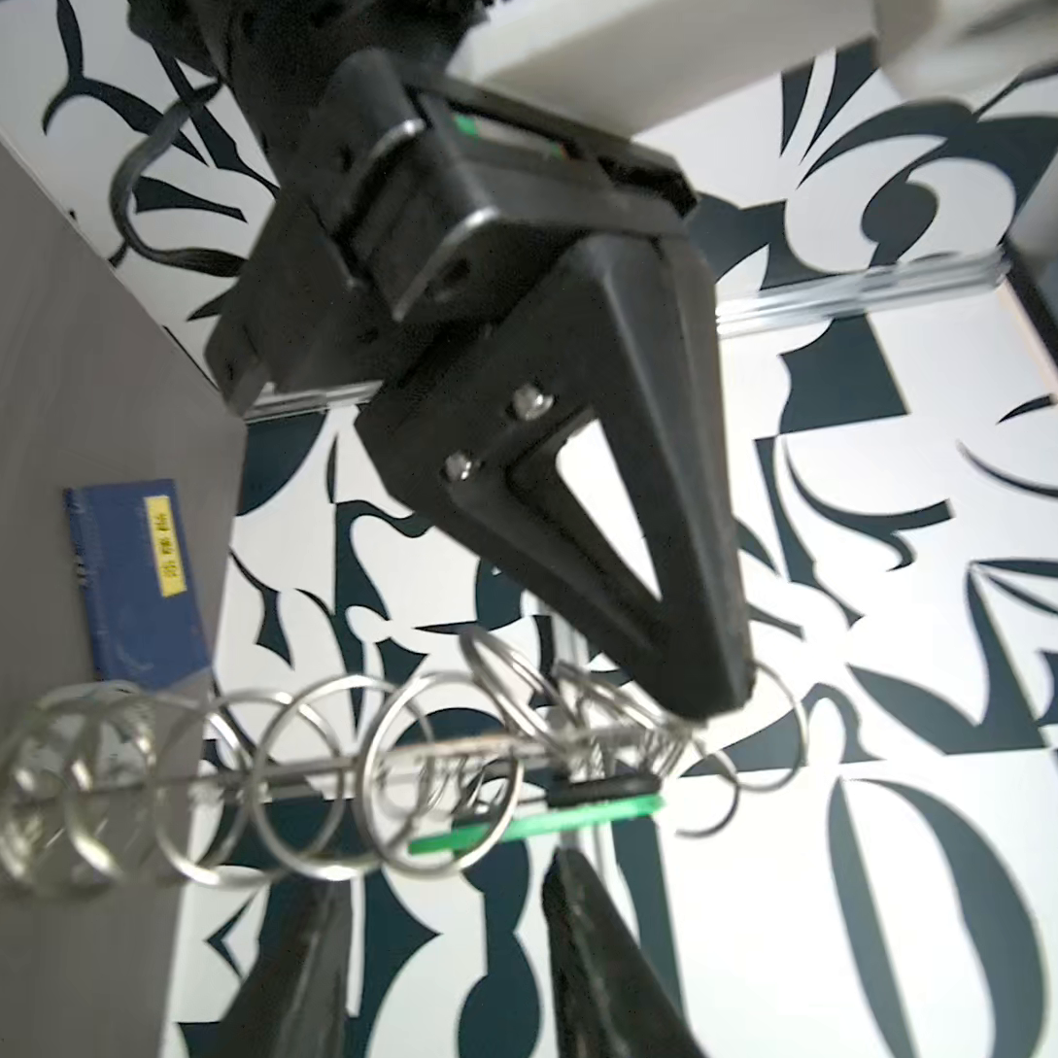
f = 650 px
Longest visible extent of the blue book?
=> approximately 0.182 metres
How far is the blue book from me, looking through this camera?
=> approximately 0.601 metres
